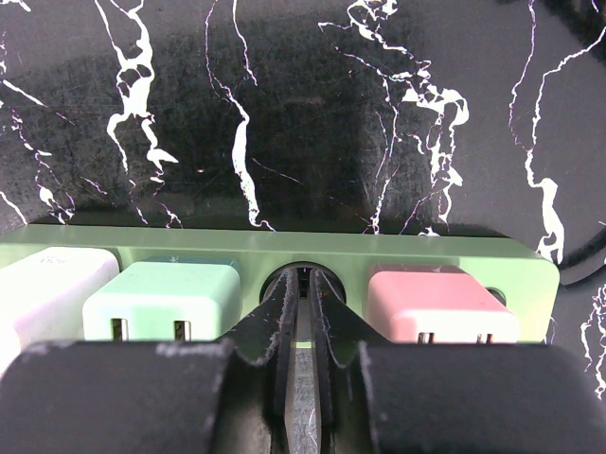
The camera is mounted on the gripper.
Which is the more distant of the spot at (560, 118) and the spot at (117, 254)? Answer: the spot at (560, 118)
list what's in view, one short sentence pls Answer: A green bar holding white, mint and pink blocks, a black cable, and dark gripper fingers over a black marble-patterned surface.
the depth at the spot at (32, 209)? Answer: 17.2 cm
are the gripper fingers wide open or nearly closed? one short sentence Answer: The gripper fingers are nearly closed, with just a narrow gap between the tips.
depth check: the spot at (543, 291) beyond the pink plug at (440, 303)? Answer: yes
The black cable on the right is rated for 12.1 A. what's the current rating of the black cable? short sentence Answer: The black cable is rated for 12.1 A.
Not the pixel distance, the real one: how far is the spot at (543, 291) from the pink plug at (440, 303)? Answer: 7.0 cm
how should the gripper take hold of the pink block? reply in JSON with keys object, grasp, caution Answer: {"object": "pink block", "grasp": "close the fingers on two opposite sides and keep the pull straight", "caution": "don't twist it or drag the green base along"}
